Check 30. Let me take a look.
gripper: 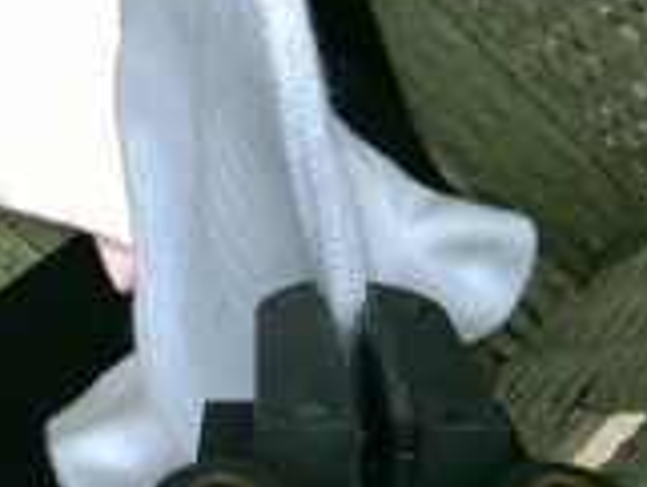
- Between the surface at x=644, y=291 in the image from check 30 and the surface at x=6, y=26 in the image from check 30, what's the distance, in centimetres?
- 18.8 cm
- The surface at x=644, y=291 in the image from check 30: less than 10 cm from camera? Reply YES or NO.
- NO
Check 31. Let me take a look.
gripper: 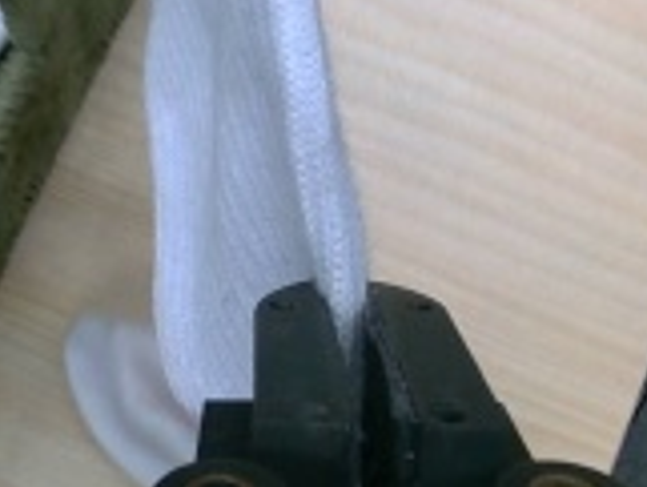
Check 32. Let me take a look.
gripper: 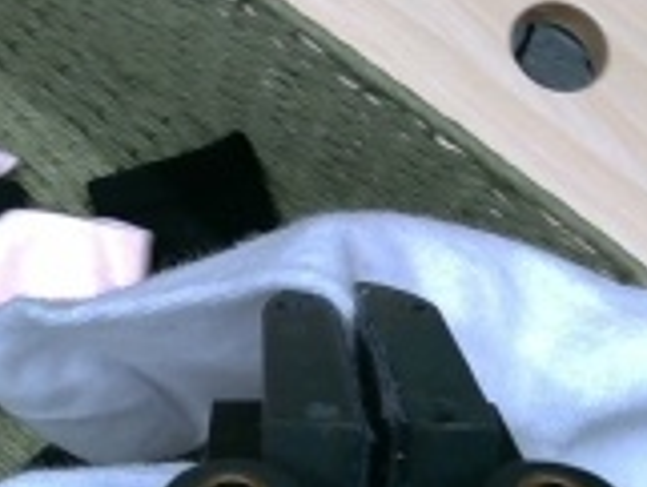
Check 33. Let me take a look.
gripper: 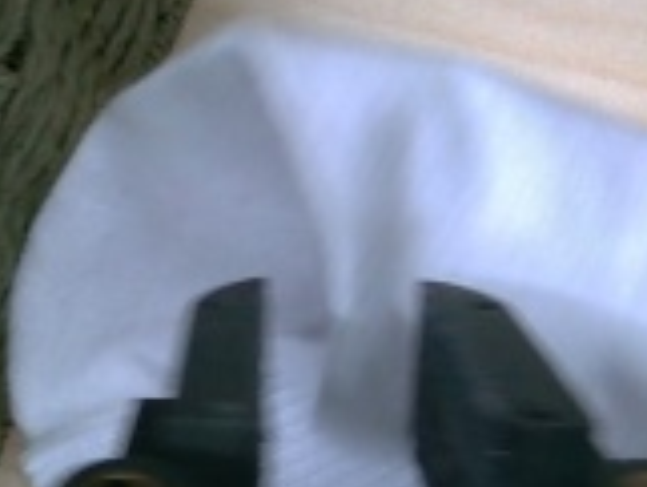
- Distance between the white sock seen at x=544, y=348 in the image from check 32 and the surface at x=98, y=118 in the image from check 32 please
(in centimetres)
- 29.6 cm
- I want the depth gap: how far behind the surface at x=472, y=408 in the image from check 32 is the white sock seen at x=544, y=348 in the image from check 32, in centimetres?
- 5.3 cm
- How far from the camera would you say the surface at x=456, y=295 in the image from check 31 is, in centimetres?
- 25.3 cm
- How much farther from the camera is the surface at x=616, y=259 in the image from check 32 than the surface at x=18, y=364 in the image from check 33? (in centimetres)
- 12.3 cm
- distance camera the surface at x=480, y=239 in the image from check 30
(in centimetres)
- 25.4 cm
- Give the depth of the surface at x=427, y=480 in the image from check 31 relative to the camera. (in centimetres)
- 7.8 cm
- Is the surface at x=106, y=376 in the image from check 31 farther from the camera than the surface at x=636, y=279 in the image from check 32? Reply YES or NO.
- NO
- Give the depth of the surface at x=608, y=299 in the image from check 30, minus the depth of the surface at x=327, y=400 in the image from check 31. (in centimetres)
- 17.0 cm
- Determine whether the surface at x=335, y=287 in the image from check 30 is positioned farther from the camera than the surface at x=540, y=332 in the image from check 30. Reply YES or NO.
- NO
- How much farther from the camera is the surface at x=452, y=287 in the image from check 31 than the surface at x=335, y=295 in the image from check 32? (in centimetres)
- 13.4 cm
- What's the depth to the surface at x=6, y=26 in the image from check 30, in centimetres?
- 23.9 cm
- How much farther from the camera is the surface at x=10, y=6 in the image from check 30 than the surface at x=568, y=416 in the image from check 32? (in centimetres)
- 10.8 cm
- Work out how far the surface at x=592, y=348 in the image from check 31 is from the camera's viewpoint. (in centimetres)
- 25.9 cm
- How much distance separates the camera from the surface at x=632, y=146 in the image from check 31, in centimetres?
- 26.7 cm
